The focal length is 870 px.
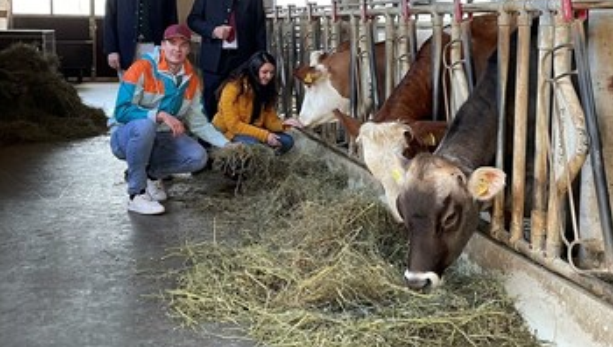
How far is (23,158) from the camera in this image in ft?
25.1

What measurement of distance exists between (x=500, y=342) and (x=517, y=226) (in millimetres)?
622

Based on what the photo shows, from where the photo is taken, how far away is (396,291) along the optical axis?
3626 millimetres

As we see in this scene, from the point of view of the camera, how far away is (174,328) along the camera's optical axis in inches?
136

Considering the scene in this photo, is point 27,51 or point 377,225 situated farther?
point 27,51

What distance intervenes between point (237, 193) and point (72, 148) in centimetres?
304

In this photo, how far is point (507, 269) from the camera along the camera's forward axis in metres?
3.55

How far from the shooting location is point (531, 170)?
389 cm

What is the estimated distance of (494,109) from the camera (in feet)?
12.5

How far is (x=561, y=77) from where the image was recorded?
3.30 meters

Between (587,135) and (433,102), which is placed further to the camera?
(433,102)

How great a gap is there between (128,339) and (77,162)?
14.3ft

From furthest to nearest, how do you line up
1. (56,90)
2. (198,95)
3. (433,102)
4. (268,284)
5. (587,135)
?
1. (56,90)
2. (198,95)
3. (433,102)
4. (268,284)
5. (587,135)

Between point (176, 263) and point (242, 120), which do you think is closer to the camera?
point (176, 263)

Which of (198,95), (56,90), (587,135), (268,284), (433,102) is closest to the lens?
(587,135)

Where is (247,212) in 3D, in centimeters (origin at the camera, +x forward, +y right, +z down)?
(528, -35, 24)

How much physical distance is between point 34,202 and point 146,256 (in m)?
1.70

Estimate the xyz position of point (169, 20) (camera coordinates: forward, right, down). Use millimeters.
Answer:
(6651, -1056, -1178)

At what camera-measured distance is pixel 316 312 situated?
11.3 ft

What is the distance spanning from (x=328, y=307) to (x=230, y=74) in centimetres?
328

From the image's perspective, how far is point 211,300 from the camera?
3.67m

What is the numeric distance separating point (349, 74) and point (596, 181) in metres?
3.24

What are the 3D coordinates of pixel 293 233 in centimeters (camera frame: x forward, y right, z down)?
(447, -7, 31)
